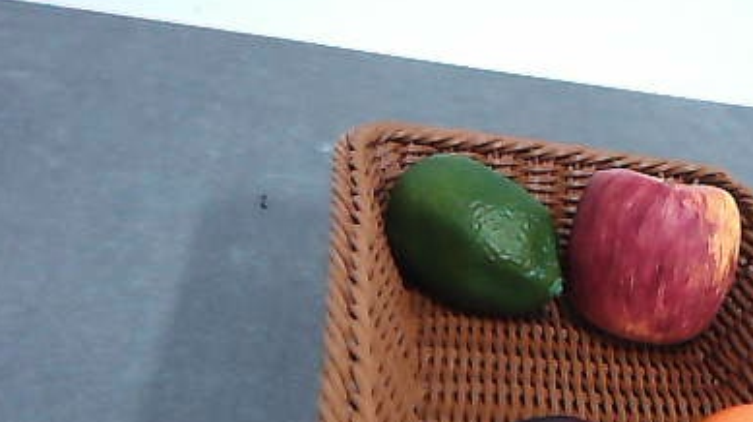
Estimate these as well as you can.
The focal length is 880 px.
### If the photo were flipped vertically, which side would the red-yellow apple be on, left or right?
right

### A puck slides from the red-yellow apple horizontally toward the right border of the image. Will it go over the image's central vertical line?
no

